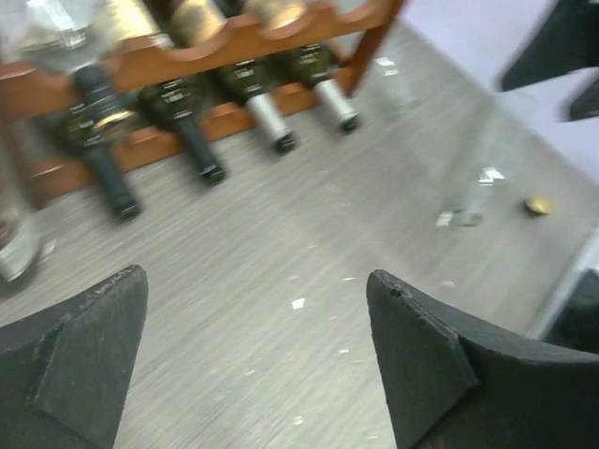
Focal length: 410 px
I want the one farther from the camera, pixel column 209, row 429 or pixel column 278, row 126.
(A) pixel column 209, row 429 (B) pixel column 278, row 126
B
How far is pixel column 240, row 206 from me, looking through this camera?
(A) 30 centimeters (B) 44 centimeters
B
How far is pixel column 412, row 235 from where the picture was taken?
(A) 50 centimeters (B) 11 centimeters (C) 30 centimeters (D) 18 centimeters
A
